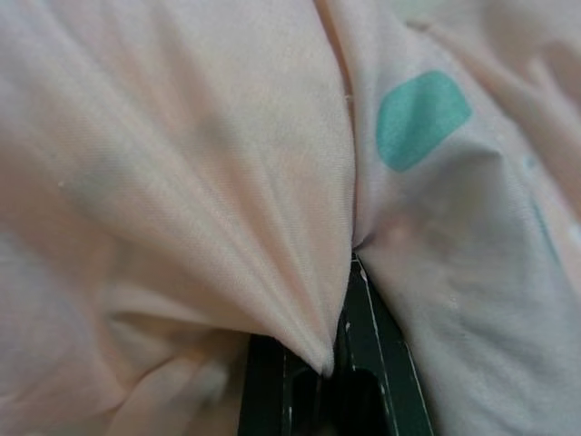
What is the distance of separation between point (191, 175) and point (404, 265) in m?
0.046

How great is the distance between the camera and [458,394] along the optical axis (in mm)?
67

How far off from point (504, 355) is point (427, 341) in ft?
0.052

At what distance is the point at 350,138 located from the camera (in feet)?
0.244

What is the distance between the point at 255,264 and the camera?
65 mm

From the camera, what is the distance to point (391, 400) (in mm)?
59

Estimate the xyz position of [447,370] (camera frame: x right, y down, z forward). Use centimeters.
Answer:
(2.8, 2.9, 6.9)

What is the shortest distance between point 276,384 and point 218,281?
20 mm

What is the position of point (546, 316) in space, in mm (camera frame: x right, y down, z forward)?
(50, 20, 73)

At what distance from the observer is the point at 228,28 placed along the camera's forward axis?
7.1 cm

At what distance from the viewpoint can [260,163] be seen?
0.218 feet

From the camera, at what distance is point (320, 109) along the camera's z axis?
0.235 ft

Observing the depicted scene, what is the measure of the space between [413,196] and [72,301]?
0.074 metres

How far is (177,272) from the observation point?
67mm

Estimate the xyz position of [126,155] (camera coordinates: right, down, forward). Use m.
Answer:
(-0.028, -0.010, 0.063)

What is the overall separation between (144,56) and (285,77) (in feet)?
0.087

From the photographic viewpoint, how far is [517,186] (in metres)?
0.075

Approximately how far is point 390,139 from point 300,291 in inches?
1.45
